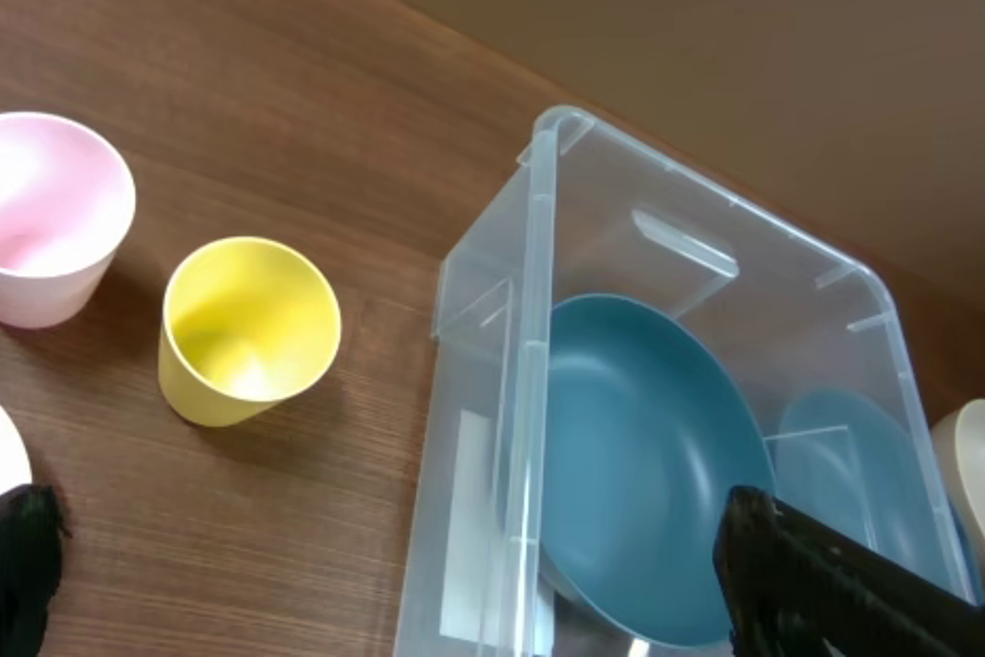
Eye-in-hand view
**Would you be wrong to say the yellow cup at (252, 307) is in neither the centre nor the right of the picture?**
no

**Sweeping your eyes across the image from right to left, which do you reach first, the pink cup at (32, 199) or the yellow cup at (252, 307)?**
the yellow cup

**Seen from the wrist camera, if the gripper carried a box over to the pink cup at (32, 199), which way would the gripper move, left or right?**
left

